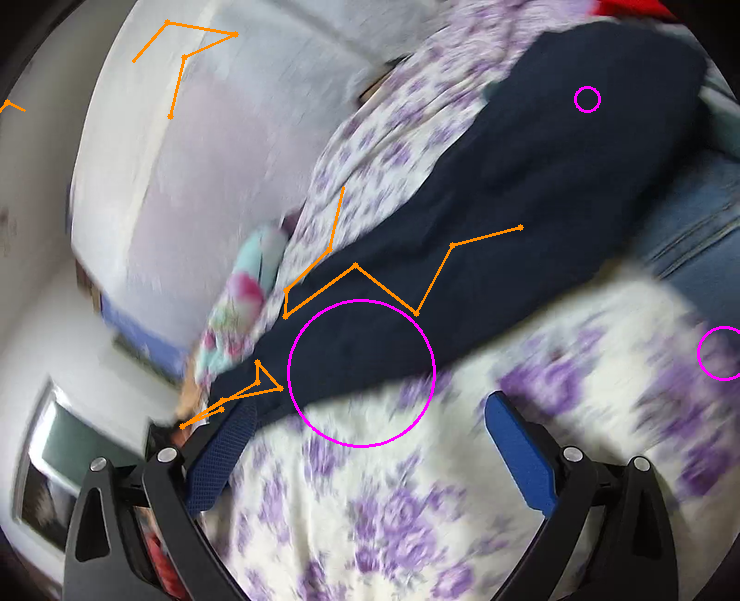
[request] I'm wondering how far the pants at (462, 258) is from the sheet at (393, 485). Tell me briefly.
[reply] They're about 13 cm apart.
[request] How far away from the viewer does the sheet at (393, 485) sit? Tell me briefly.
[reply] Roughly 13 cm.
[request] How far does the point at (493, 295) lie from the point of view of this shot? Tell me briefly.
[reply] That's 13 cm.
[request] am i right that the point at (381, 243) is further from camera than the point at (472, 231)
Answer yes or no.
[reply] Yes
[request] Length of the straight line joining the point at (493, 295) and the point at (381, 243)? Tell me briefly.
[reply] My estimate is 14 cm.
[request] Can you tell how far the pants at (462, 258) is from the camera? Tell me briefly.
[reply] It's about 16 cm away.
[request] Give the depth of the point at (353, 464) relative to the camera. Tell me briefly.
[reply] The depth is 16 cm.
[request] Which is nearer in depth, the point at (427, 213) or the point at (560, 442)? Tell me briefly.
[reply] The nearer one is the point at (560, 442).
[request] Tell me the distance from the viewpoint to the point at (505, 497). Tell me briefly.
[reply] Estimated at 8 cm.
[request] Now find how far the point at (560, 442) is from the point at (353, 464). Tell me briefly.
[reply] Best guess: 13 cm.
